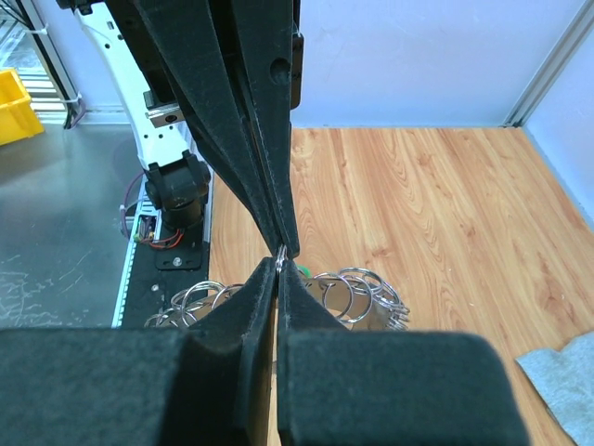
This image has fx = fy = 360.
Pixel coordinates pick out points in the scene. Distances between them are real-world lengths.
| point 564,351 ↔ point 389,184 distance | 381 millimeters |
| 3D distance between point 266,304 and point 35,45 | 786 millimeters |
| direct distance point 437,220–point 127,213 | 552 millimeters |
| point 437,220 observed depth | 661 millimeters |
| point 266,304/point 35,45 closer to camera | point 266,304 |
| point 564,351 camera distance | 504 millimeters |
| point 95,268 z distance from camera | 554 millimeters |
